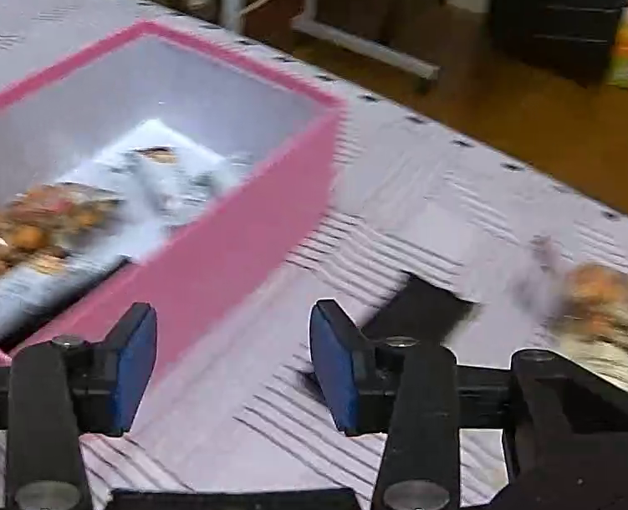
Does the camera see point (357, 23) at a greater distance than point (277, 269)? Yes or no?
yes
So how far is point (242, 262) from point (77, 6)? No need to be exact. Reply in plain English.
It's about 52 cm.
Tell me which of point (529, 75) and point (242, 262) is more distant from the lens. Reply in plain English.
Point (529, 75) lies farther out.
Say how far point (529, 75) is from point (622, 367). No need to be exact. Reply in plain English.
I'd say 135 cm.
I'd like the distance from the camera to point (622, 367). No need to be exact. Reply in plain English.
Around 37 cm.
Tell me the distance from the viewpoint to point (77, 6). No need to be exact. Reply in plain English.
About 72 cm.
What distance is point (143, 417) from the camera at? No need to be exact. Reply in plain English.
It's about 36 cm away.
